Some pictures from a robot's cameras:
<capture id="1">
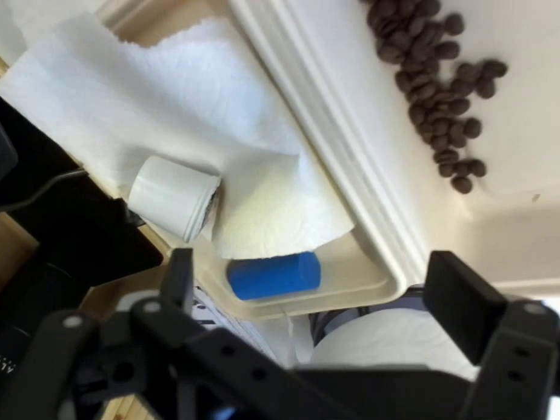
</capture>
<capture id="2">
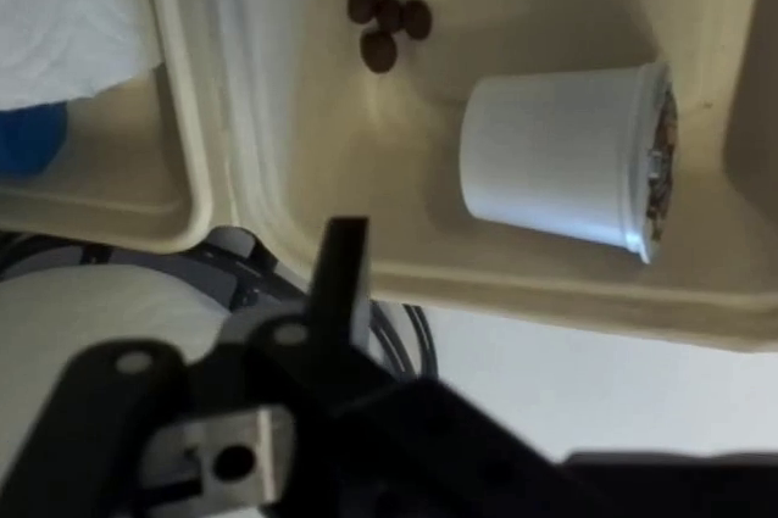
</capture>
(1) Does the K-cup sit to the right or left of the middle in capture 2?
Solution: Right
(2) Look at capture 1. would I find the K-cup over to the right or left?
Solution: Left
